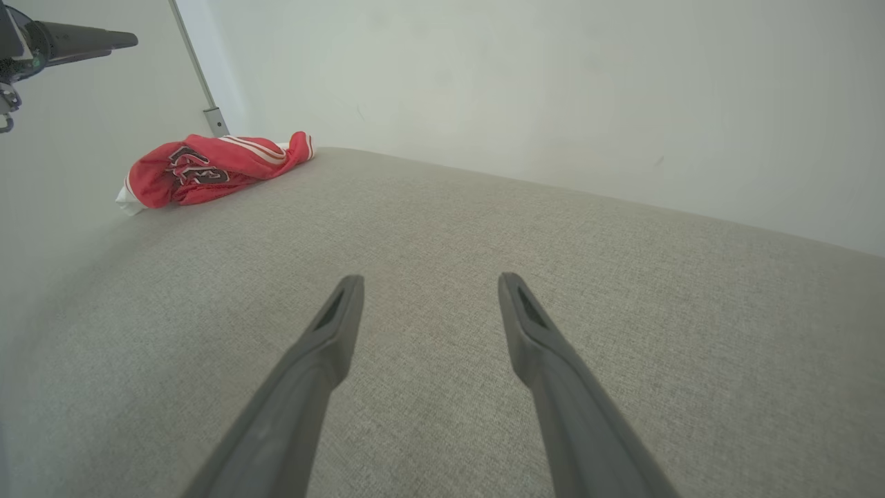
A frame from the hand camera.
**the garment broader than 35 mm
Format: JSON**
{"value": true}

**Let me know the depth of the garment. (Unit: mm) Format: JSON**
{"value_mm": 392}

